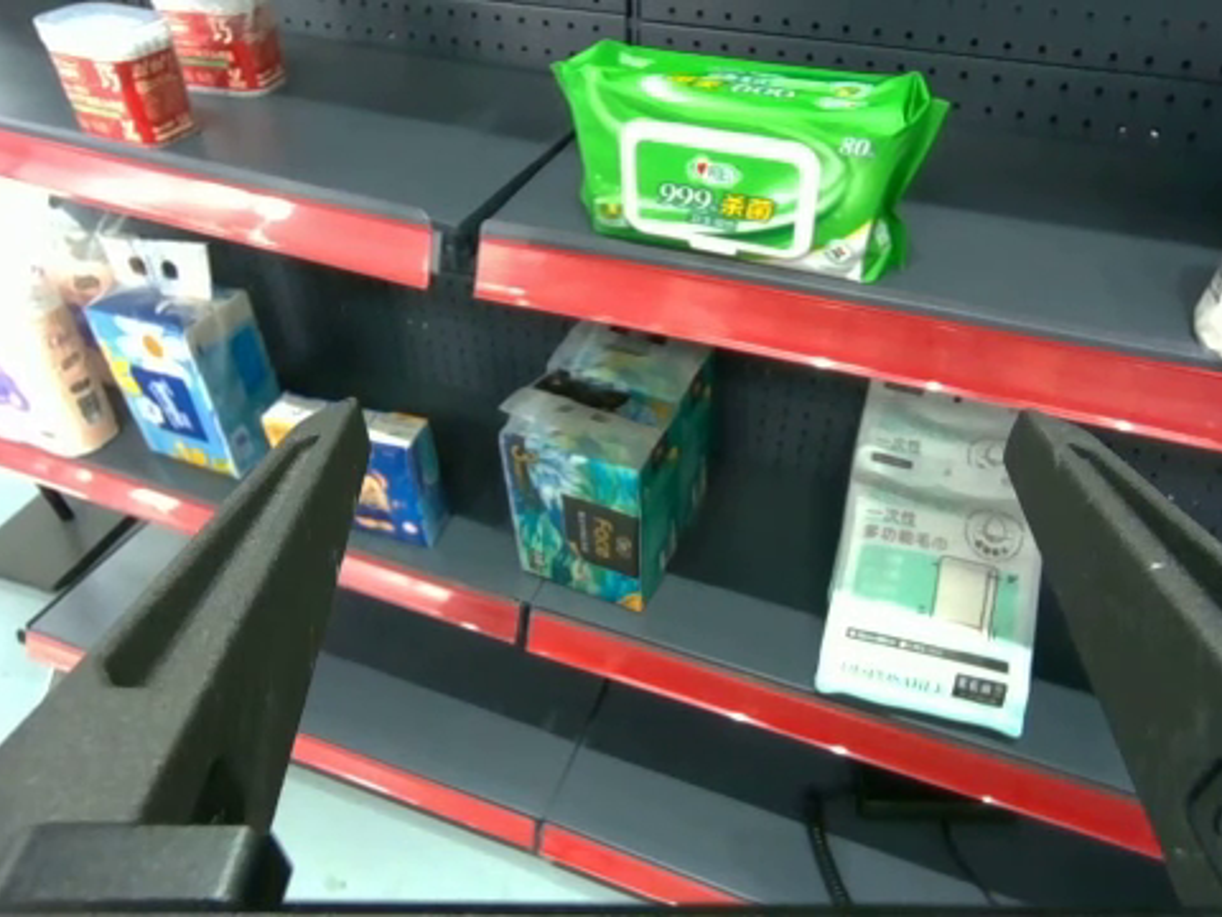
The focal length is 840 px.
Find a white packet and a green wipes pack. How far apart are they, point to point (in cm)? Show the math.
White packet: pixel (938, 561), depth ≈ 73.4 cm
Green wipes pack: pixel (747, 154), depth ≈ 45.0 cm
Difference across the image ≈ 32.5 cm
Depth difference = 73.4 − 45.0 = 28.4 cm
Total distance = √(difference across the image² + depth difference²) = √(32.5² + 28.4²) = 43.2 cm
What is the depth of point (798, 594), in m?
0.812
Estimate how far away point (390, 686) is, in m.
1.101
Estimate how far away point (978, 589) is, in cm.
72.4
